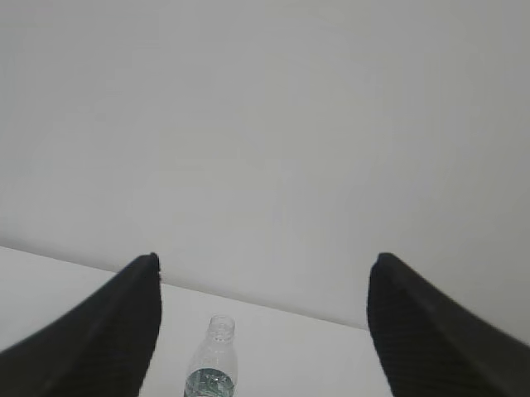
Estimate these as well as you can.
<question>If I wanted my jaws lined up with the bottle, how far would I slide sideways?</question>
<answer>Left 2.1 inches.</answer>
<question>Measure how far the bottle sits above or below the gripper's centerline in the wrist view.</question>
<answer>Down 12.3 inches.</answer>
